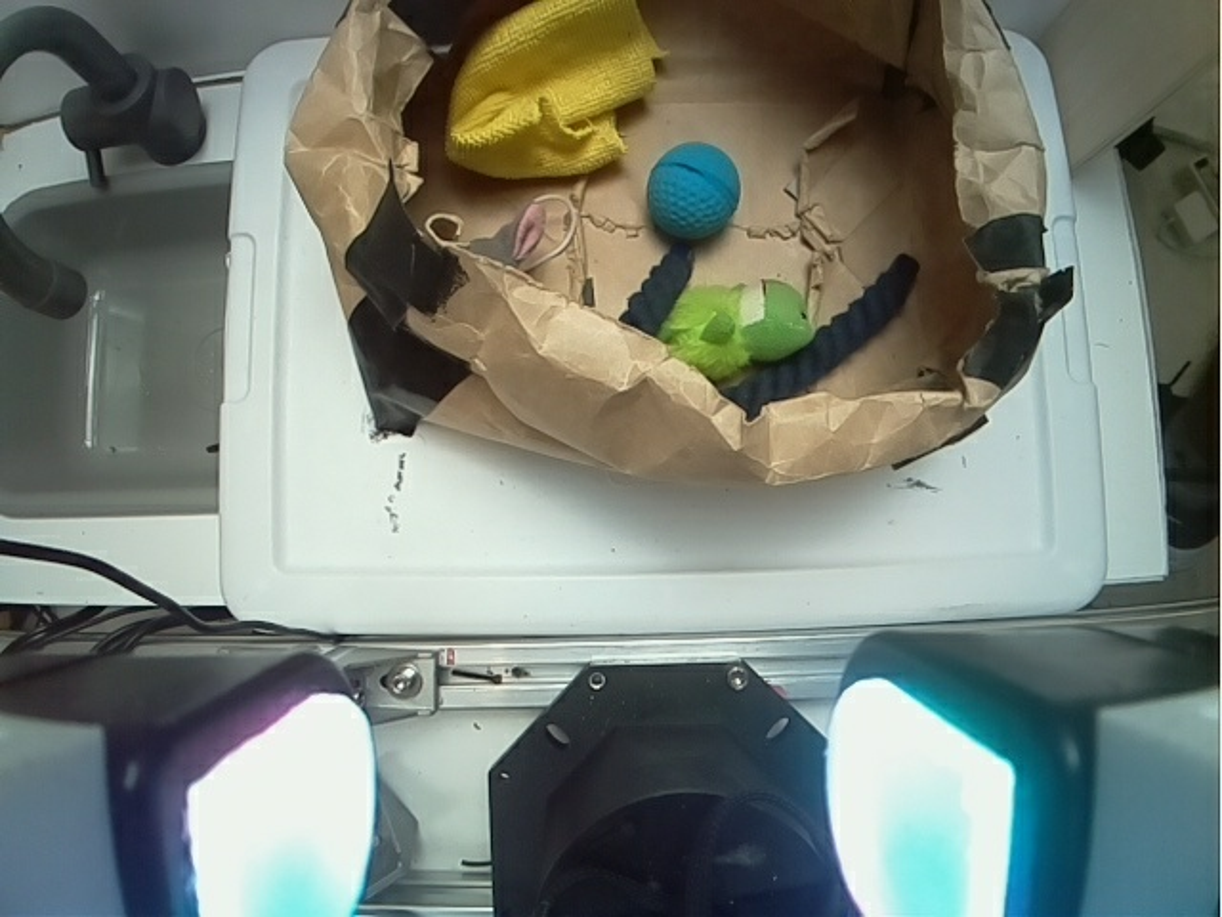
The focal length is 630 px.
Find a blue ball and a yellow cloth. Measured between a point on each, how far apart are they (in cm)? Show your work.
Blue ball: pixel (692, 188), depth ≈ 26.5 cm
Yellow cloth: pixel (545, 86), depth ≈ 27.9 cm
Offset in the image plane ≈ 8.3 cm
Depth offset = 27.9 − 26.5 = 1.4 cm
Distance = √(offset in the image plane² + depth offset²) = √(8.3² + 1.4²) = 8.4 cm
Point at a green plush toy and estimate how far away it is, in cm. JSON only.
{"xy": [736, 331], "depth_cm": 26.3}
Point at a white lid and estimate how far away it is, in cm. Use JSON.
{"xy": [631, 554], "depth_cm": 28.5}
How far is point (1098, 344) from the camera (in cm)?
28.7
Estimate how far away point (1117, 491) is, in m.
0.28
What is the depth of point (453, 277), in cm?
20.6
